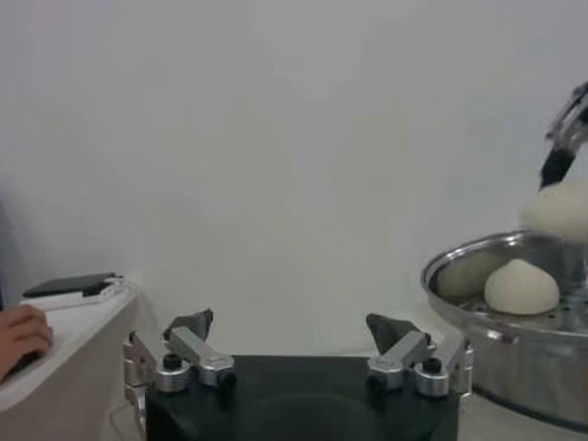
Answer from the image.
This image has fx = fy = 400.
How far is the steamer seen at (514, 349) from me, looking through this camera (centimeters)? 30.2
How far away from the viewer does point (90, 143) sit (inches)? 27.1
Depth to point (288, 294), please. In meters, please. 0.708
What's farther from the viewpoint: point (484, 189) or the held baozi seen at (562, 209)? point (484, 189)
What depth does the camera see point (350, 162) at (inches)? 26.3
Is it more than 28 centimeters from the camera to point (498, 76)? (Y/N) Y.
